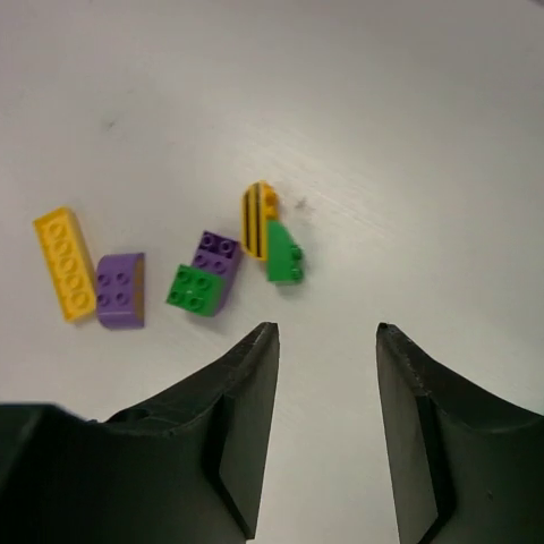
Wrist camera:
[INFO] grip width for the purple lego seen at (119, 274): 1.4 inches
[INFO] distance from camera to the purple lego seen at (119, 274): 13.9 inches
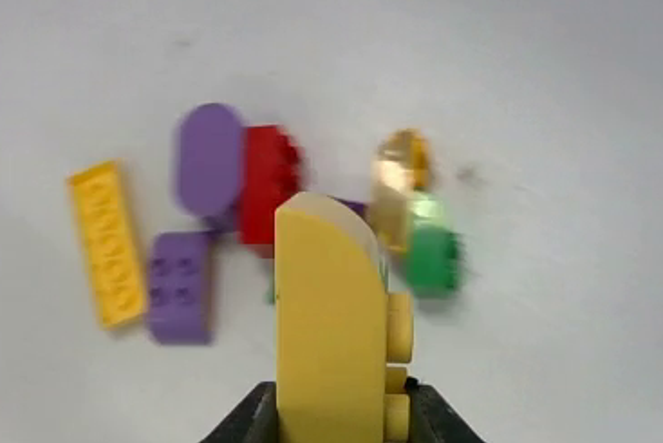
[INFO] grip width for the purple brick seen at (177, 257): 1.3 inches
[INFO] distance from camera to the purple brick seen at (177, 257): 14.8 inches
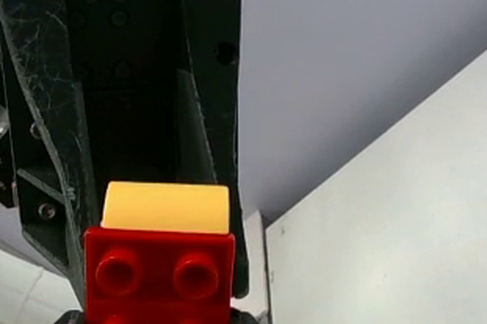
[INFO] distance from camera to the red lego: 5.1 inches
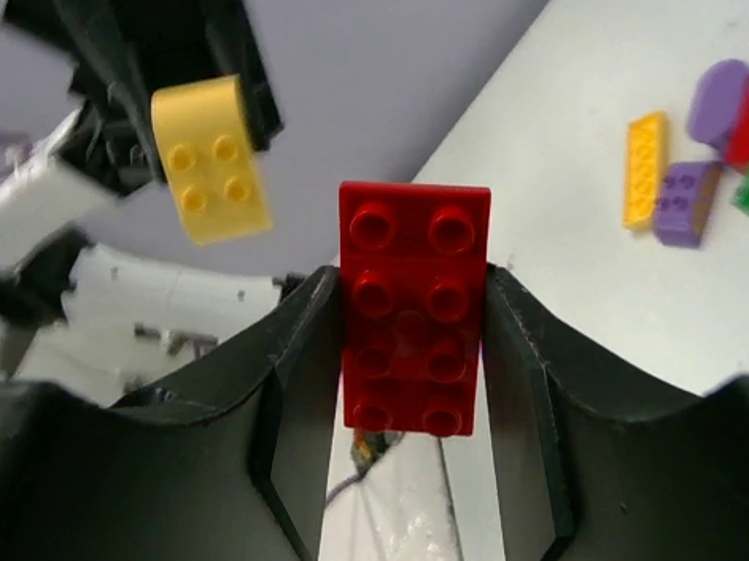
[INFO] distance from camera to the yellow lego seen at (199, 126): 8.9 inches
